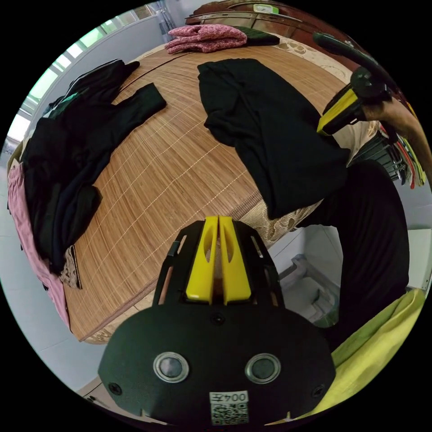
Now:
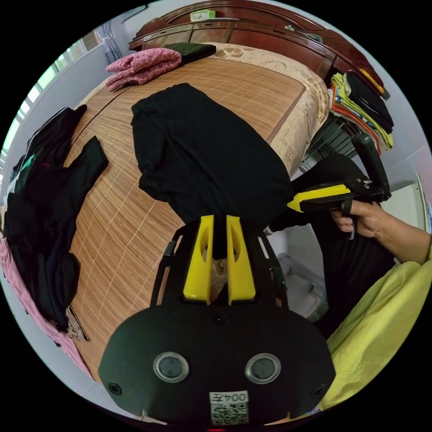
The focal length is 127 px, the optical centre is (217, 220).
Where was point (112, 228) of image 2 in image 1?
[158, 162]
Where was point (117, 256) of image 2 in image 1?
[154, 192]
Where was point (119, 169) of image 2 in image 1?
[179, 111]
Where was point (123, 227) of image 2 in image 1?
[172, 162]
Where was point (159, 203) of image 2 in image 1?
[223, 146]
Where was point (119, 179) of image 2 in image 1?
[177, 118]
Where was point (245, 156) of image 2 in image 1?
[314, 132]
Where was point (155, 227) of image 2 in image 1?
[213, 168]
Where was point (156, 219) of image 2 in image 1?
[217, 160]
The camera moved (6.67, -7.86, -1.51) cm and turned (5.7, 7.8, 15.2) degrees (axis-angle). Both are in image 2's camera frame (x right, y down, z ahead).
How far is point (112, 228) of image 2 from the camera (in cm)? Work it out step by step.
Match in image 1: (158, 162)
Lens distortion: too large to triangulate
Depth by eye ≈ 23.9 cm
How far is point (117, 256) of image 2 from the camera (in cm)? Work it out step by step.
Match in image 1: (154, 192)
Lens distortion: too large to triangulate
Depth by eye ≈ 23.1 cm
